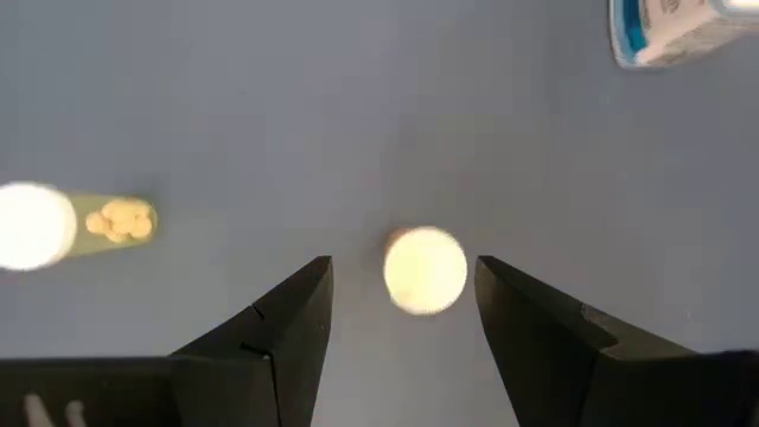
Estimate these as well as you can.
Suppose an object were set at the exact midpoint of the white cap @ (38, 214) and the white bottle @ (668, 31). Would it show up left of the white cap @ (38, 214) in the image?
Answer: no
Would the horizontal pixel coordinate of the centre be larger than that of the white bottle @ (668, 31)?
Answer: no
